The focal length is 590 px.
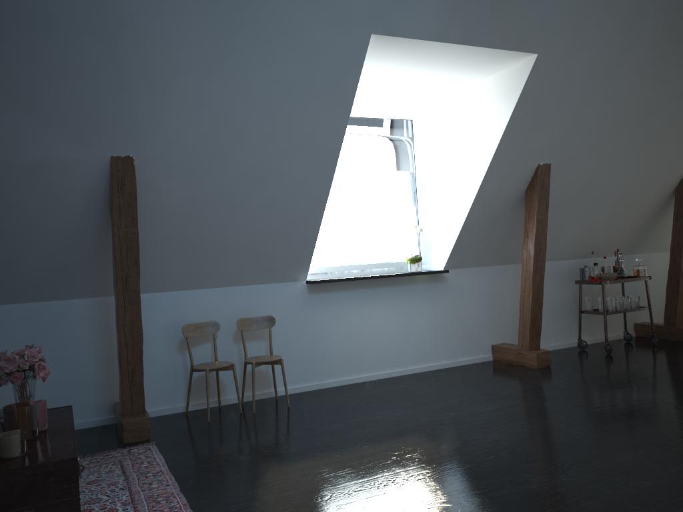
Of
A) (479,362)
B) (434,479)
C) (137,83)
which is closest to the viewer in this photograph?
(434,479)

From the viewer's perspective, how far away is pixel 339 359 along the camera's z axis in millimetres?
5257

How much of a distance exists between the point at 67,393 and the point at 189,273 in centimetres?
123

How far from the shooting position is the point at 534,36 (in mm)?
4373

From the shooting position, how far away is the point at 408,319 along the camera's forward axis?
557 centimetres

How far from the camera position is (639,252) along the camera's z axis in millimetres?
6940

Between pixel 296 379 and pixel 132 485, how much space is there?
2.08m

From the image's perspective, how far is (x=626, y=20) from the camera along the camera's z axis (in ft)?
15.1

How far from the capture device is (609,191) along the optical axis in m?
5.96

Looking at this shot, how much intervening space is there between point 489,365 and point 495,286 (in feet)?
2.72

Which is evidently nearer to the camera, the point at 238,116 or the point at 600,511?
the point at 600,511

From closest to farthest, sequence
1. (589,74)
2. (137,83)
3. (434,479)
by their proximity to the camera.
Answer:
(434,479) < (137,83) < (589,74)

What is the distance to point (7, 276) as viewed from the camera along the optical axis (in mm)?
4010

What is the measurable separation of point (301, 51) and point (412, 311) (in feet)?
9.02

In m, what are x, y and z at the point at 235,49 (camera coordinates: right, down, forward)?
(-0.65, -1.26, 3.60)

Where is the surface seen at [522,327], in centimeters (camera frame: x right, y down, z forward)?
(171, 67, 559)

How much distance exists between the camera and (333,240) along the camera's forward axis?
21.7m

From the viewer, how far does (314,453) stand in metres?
3.46

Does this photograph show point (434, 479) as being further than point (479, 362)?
No

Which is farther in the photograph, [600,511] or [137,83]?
[137,83]

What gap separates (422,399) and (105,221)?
2668 mm

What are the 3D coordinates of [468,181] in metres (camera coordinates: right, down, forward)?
(1.14, -0.67, 5.33)

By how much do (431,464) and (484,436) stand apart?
57 centimetres
